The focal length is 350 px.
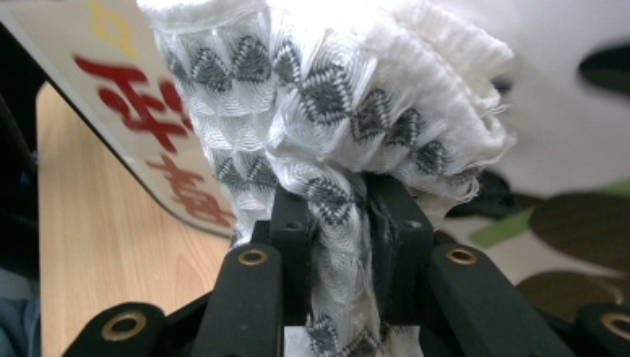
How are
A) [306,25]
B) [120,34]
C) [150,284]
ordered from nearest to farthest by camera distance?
[306,25], [120,34], [150,284]

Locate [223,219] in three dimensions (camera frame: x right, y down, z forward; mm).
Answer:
(-54, 24, 206)

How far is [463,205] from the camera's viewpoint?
0.302 feet

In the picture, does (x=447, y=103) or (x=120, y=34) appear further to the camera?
(x=120, y=34)

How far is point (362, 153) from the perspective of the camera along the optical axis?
81 millimetres

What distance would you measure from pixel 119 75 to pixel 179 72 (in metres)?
0.071

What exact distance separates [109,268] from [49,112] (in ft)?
0.786

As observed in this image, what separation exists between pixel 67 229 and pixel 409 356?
0.310 m

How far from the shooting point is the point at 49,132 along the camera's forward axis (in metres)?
0.369

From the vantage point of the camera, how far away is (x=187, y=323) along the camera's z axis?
6.3 centimetres

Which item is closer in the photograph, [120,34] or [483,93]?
[483,93]

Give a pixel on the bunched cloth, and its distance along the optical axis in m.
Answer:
(322,93), 0.072 m

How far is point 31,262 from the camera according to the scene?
0.401 metres

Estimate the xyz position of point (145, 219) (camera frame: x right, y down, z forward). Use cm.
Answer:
(-12.9, 3.1, 26.4)

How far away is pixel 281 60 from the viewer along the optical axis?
73 mm

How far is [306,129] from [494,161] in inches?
1.68

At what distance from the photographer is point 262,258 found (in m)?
0.068

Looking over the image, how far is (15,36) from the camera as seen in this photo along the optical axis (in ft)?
0.478
